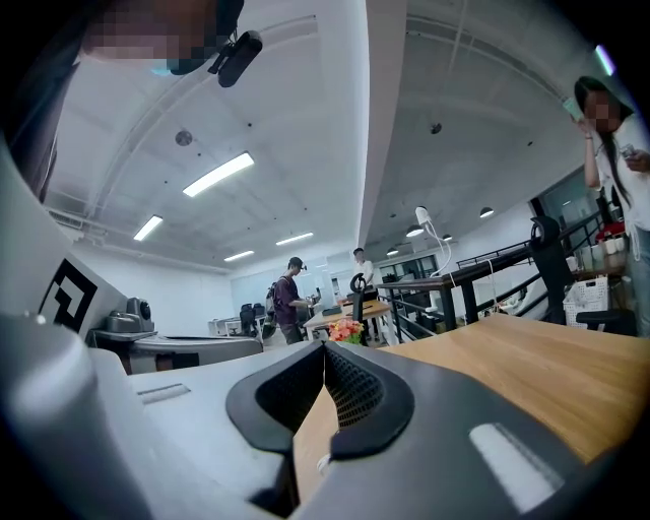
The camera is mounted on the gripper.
measured depth of the surface at x=243, y=142: 6.2 ft.
measured depth of the surface at x=269, y=139: 6.5 ft.
measured depth of the surface at x=346, y=331: 1.8 ft.
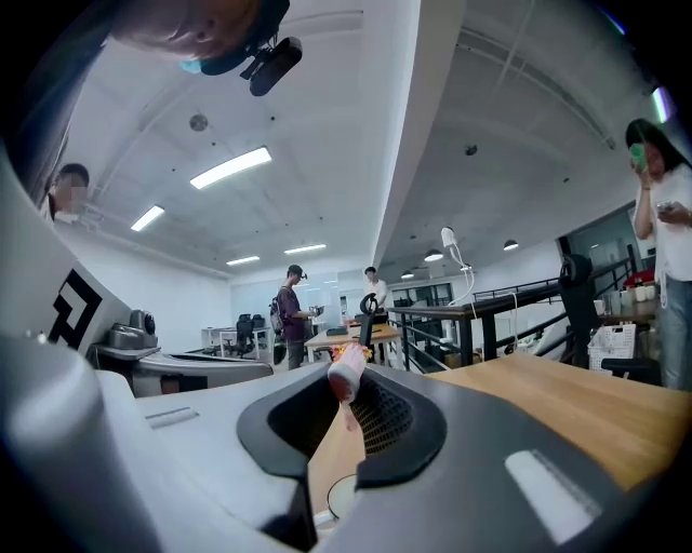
measured depth of the surface at x=454, y=280: 16.9 ft.
measured depth of the surface at x=329, y=290: 16.5 ft.
measured depth of the surface at x=447, y=219: 13.3 ft.
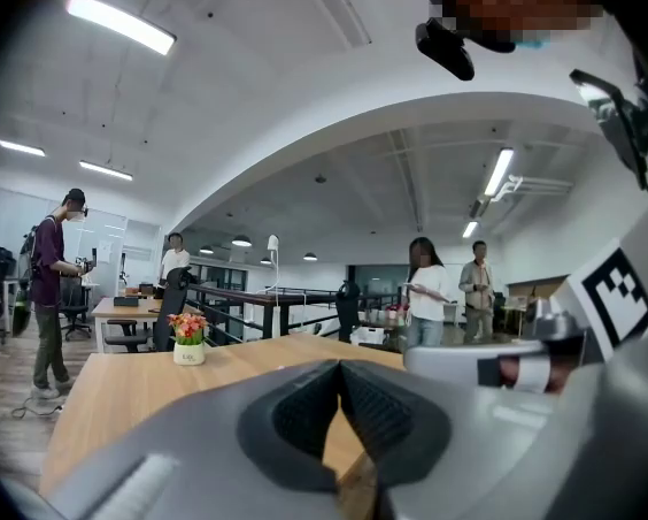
measured depth of the surface at x=400, y=166: 9.4 ft.
measured depth of the surface at x=314, y=112: 3.9 ft.
measured depth of the surface at x=460, y=173: 8.9 ft.
